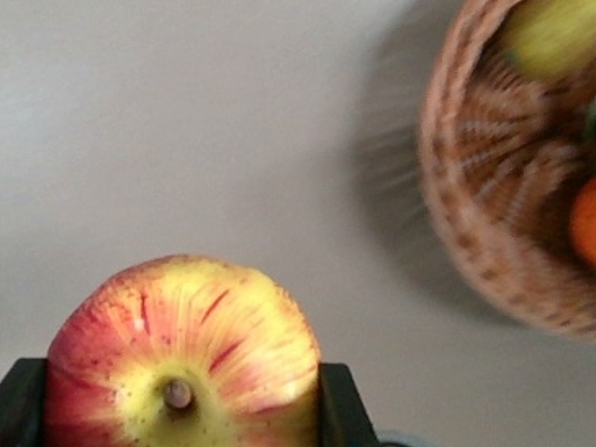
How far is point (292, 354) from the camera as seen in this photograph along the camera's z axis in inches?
5.54

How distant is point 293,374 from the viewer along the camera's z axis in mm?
140

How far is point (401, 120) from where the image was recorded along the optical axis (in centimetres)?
41.0

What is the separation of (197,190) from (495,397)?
0.248 metres

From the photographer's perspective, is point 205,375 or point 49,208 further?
point 49,208

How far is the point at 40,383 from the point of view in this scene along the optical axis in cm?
14.5

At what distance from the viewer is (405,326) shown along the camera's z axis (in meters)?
0.442

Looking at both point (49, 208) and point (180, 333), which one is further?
point (49, 208)

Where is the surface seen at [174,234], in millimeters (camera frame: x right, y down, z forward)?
(-81, 7, 409)

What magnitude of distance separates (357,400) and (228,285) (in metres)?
0.037

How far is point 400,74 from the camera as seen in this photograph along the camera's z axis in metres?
0.403

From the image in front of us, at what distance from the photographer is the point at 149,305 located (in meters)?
0.138

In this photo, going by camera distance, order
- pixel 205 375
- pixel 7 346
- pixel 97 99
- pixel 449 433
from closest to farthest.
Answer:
1. pixel 205 375
2. pixel 97 99
3. pixel 7 346
4. pixel 449 433

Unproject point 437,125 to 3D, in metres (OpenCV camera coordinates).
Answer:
(0.074, -0.053, 0.347)

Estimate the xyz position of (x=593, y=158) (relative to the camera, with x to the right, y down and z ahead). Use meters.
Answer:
(0.181, -0.042, 0.413)

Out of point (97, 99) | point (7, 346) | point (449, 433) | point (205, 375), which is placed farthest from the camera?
point (449, 433)

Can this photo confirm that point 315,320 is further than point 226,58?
Yes

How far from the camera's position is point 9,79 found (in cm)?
37.4

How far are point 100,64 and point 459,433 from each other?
346 millimetres

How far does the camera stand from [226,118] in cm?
39.6

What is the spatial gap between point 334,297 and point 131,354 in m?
0.302

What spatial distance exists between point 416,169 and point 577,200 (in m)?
0.094
